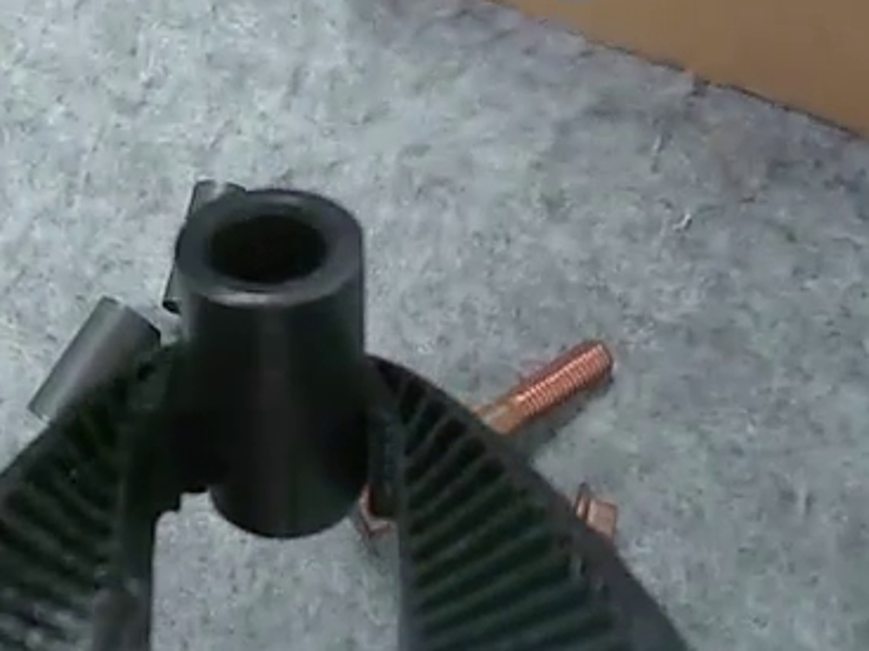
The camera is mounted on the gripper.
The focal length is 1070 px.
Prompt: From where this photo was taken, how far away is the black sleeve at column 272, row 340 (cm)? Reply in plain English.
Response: Somewhere near 11.2 centimeters.

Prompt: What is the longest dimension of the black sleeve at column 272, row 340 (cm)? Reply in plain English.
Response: Around 4.2 centimeters long.

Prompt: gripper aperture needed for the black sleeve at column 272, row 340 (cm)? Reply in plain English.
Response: It measures about 2.0 centimeters.

